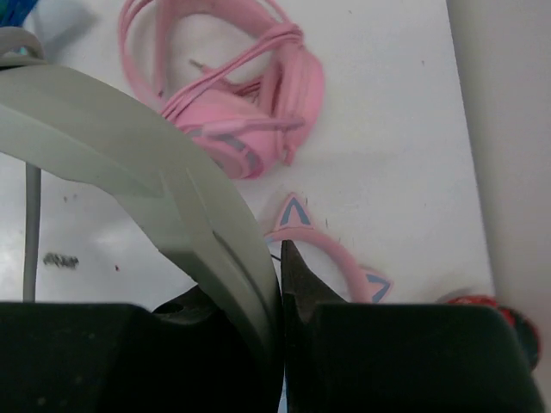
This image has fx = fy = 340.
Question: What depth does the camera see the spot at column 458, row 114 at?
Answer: Somewhere near 20.0 in.

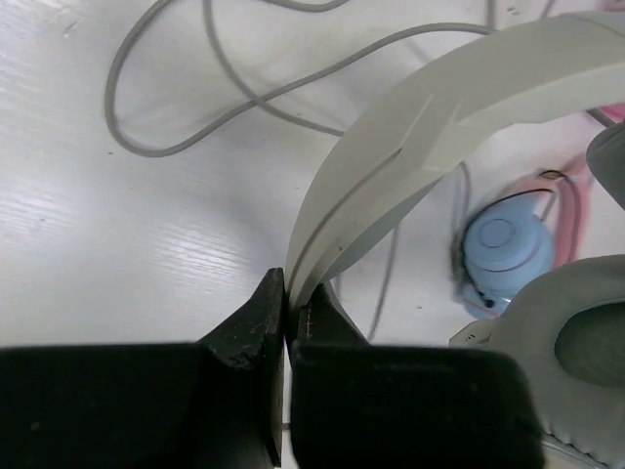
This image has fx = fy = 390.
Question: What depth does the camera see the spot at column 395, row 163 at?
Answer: Somewhere near 3.3 in.

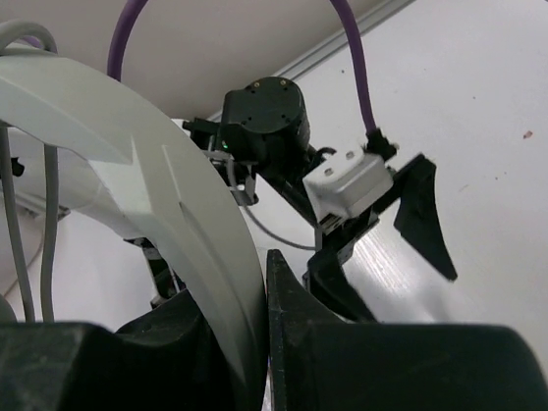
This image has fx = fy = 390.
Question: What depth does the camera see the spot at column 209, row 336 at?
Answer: Somewhere near 3.1 in.

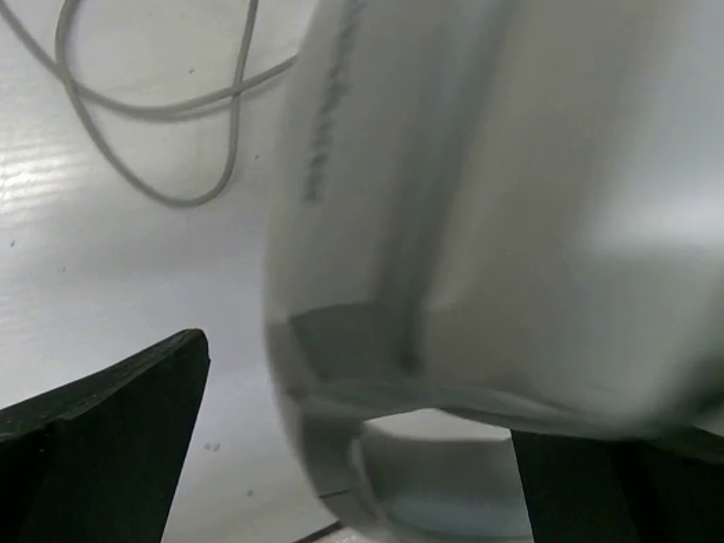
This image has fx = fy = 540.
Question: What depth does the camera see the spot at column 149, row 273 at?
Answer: Somewhere near 11.2 in.

